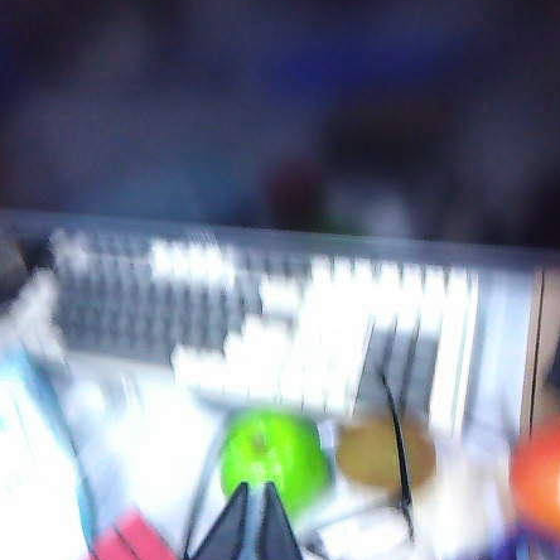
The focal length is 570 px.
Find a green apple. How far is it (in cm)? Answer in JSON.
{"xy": [271, 445], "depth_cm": 39.2}
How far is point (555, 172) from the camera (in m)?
0.273
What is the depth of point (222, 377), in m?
0.479
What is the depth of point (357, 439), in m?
0.396
